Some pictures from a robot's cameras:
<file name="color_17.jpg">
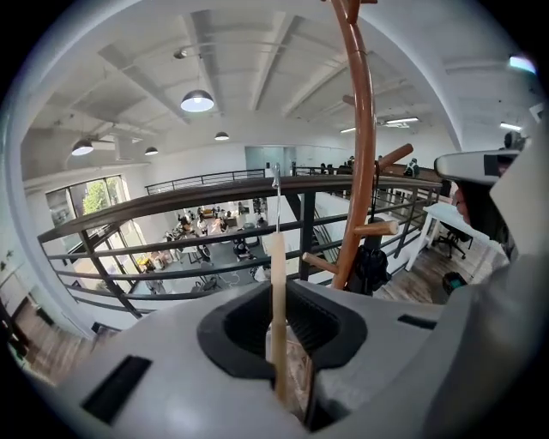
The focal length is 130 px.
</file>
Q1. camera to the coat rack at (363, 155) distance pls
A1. ~16.1 centimeters

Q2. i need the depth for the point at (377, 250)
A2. ~23.5 centimeters

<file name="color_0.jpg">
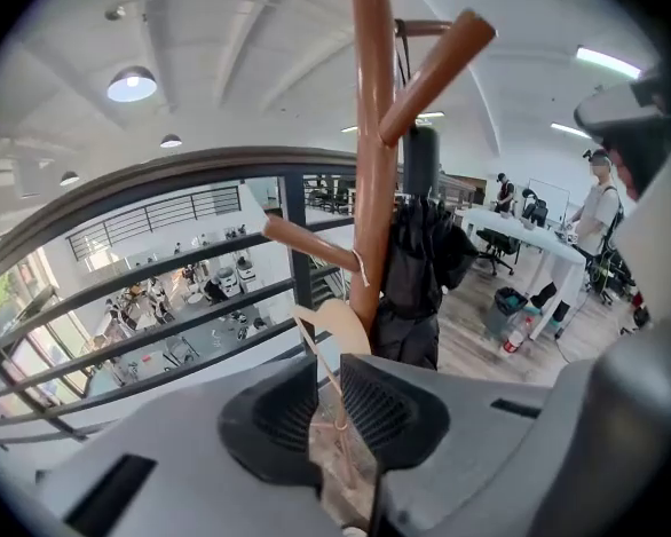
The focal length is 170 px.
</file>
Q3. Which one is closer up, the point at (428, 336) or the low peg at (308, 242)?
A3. The low peg at (308, 242)

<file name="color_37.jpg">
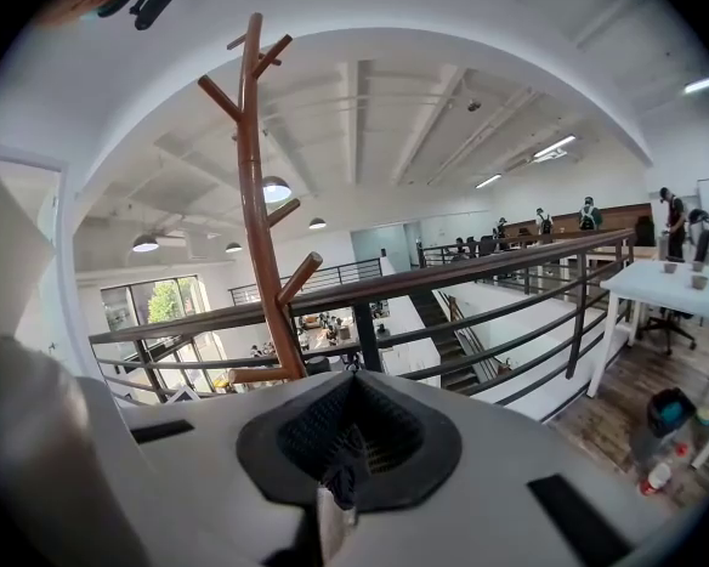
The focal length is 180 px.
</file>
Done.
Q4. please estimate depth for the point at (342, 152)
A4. ~406.5 centimeters

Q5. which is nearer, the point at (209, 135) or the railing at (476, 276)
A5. The railing at (476, 276)

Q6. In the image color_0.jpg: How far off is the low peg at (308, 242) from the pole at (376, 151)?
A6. ~8.9 centimeters

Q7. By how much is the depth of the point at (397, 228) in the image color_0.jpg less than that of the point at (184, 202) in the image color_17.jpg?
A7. 28.4 centimeters

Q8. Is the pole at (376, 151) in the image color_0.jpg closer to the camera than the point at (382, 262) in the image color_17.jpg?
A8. Yes

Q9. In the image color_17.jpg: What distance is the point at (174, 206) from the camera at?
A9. ~42.8 centimeters

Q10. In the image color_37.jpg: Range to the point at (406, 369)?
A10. ~437.3 centimeters

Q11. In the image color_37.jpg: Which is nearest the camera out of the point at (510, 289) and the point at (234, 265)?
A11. The point at (510, 289)

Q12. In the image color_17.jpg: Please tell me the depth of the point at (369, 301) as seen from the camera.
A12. ~6.2 centimeters

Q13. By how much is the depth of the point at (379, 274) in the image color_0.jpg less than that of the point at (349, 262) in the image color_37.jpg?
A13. 645.1 centimeters

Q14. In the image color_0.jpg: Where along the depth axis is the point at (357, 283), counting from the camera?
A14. ~16.7 centimeters

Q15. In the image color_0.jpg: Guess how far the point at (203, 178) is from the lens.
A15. ~28.8 centimeters

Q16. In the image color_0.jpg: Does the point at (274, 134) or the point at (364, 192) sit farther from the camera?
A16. The point at (274, 134)

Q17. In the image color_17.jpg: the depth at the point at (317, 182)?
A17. ~55.0 centimeters

